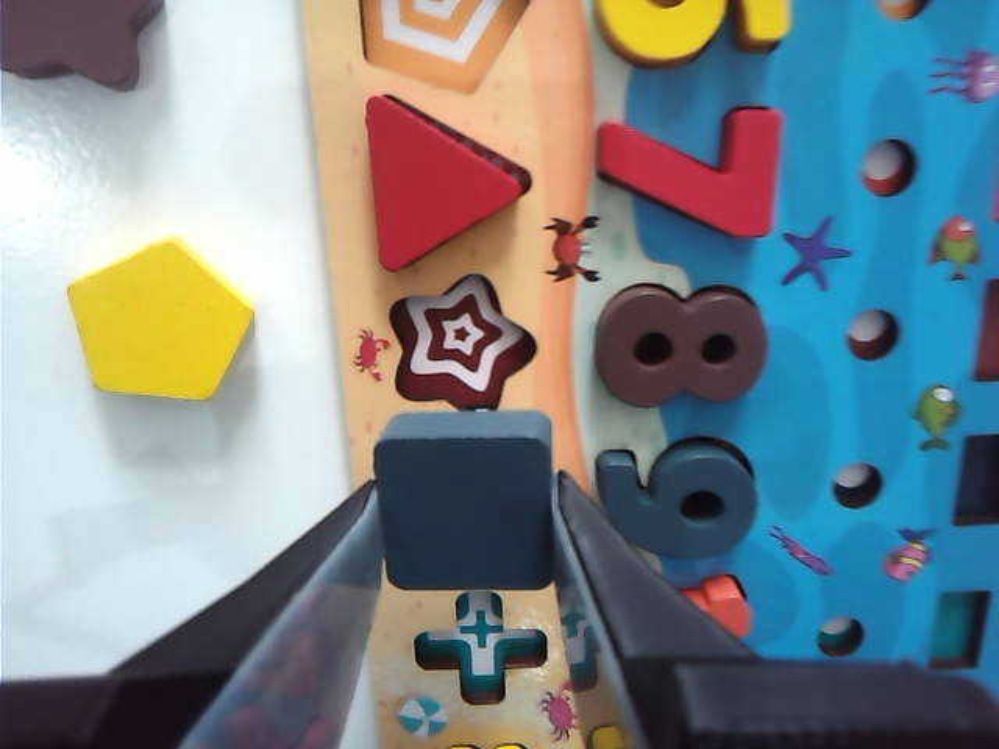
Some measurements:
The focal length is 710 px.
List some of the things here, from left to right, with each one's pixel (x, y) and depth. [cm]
brown star block: [95, 39], 13.4 cm
yellow pentagon block: [158, 320], 14.9 cm
red triangle block: [431, 181], 15.0 cm
brown star block: [459, 348], 17.0 cm
brown number eight: [653, 345], 16.4 cm
red number seven: [737, 198], 15.2 cm

